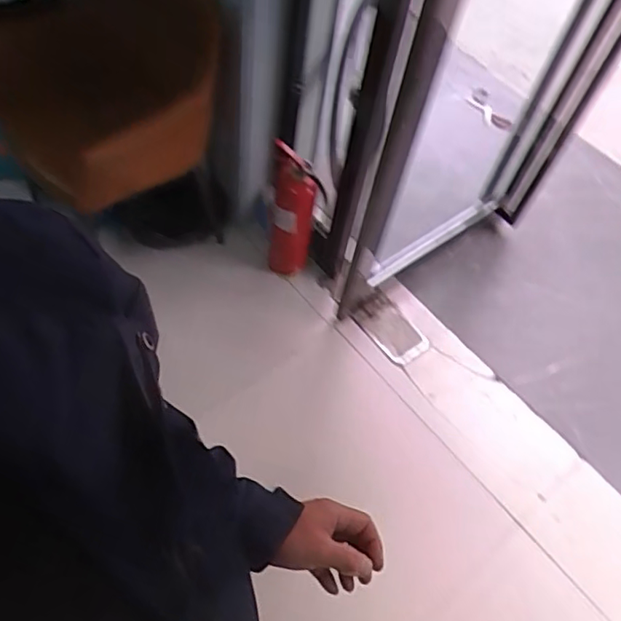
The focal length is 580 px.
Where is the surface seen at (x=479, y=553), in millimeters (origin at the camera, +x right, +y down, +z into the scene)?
(441, 635, 1505)

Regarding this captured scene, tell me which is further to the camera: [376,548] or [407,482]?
[407,482]

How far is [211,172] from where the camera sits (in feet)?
5.798

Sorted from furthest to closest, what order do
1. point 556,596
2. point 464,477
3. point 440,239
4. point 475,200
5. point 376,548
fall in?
point 475,200 > point 440,239 > point 464,477 > point 556,596 > point 376,548

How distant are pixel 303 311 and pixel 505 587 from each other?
3.159 ft

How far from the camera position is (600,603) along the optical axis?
1.469 m

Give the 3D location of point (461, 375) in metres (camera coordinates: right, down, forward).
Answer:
(0.469, 0.201, 1.789)

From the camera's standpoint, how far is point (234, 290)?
1.931 meters

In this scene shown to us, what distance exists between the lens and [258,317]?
189.6 centimetres

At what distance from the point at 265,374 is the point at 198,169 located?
66.4cm

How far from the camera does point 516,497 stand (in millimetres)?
1588

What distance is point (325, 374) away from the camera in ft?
5.933

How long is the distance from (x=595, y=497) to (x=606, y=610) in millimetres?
283

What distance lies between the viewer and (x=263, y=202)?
6.046 ft

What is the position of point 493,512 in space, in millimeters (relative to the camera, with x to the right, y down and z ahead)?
(498, 549, 1565)

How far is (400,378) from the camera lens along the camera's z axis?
1.781 meters

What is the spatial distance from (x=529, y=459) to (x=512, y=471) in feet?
0.216

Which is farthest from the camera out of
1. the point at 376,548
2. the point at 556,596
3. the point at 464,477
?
the point at 464,477

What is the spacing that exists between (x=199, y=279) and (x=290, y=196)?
1.559 feet

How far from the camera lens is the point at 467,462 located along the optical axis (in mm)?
1648

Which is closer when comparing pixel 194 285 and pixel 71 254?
pixel 71 254

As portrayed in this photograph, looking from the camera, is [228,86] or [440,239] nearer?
[228,86]

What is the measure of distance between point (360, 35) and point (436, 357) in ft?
3.285
